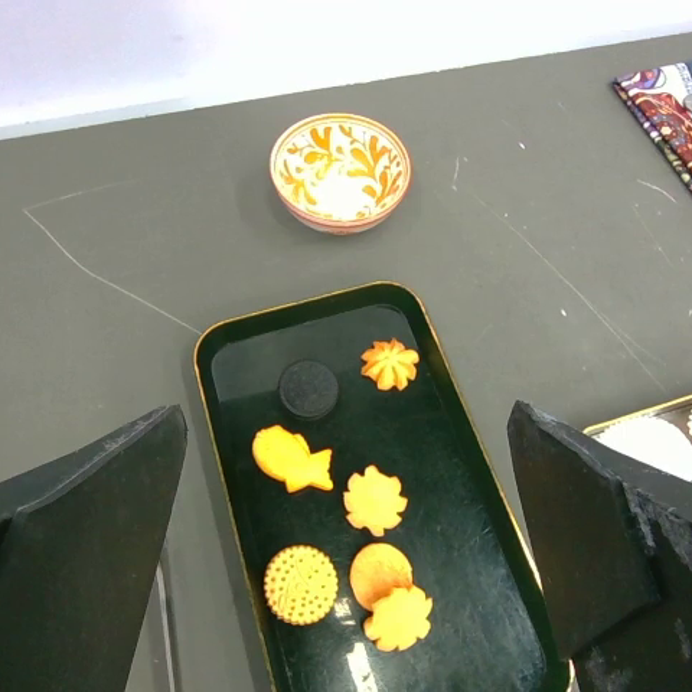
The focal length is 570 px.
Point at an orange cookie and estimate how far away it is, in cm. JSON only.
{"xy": [382, 568], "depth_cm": 37.1}
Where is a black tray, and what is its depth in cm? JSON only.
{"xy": [488, 642], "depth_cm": 36.5}
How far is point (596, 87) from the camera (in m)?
0.594
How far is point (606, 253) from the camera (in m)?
0.503
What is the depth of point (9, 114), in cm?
52.2
